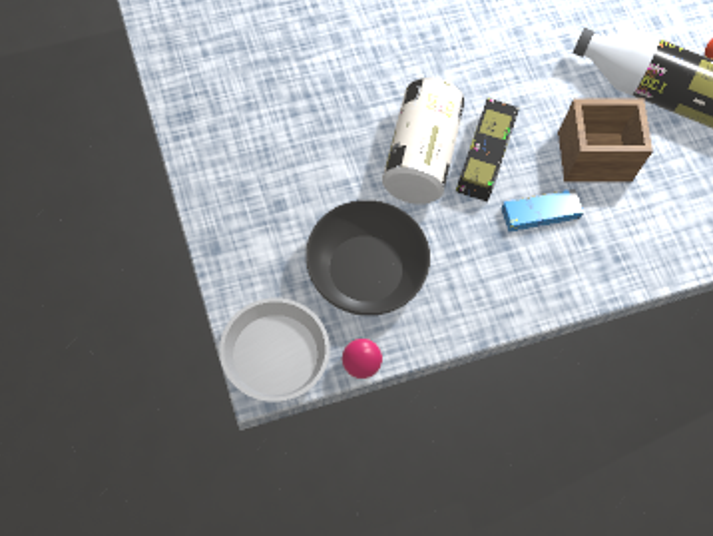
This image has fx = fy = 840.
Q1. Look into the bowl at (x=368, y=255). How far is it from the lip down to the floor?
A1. 1.3 inches

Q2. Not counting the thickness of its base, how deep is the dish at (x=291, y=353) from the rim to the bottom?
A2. 0.7 inches

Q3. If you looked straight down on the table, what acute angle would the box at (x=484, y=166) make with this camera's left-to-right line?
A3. 71 deg

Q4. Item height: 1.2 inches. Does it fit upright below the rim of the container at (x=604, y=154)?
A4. yep

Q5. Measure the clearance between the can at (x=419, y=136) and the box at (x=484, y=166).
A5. 0.5 inches

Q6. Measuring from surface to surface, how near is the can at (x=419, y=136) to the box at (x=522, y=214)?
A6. 2.6 inches

